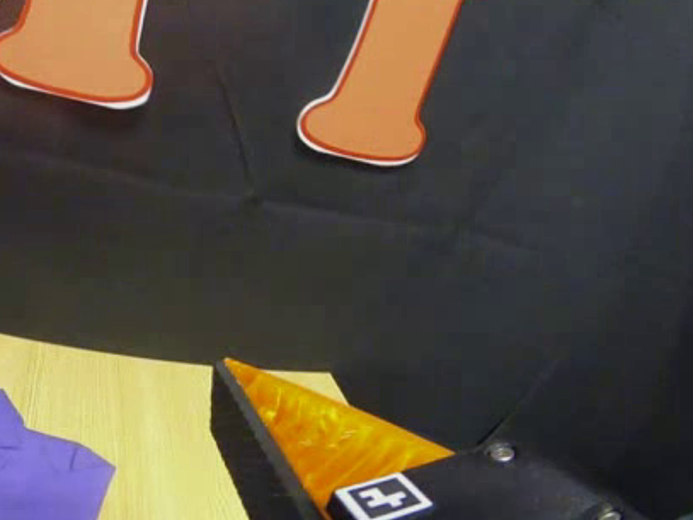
The spot at pixel column 421, row 415 has a depth from the camera of 95.2 centimetres.
When the spot at pixel column 516, row 86 and the spot at pixel column 116, row 140 are compared by camera distance, the farther is the spot at pixel column 516, row 86.
Looking through the camera, the spot at pixel column 157, row 98 is about 45.5 centimetres away.
From the lens, the spot at pixel column 167, row 401 is about 65.0 centimetres away.
The spot at pixel column 147, row 87 sits 44.2 centimetres from the camera.
